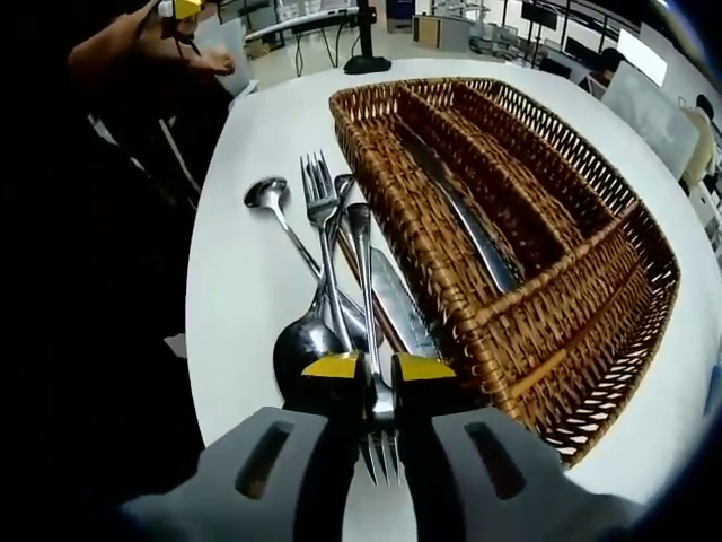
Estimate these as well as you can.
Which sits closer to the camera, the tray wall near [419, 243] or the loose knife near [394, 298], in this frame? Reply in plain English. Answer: That would be the tray wall.
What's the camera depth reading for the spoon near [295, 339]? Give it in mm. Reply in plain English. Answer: The depth is 126 millimetres.
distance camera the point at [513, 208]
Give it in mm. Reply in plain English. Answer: That's 146 millimetres.
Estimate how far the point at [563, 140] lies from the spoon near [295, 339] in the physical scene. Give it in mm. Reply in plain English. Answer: approx 341 millimetres
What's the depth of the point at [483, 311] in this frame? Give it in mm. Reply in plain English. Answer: Approximately 93 millimetres.
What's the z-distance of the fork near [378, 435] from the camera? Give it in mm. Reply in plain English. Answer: I'd estimate 97 millimetres.
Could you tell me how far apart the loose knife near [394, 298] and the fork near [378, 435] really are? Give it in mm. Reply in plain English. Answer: It's about 83 millimetres.
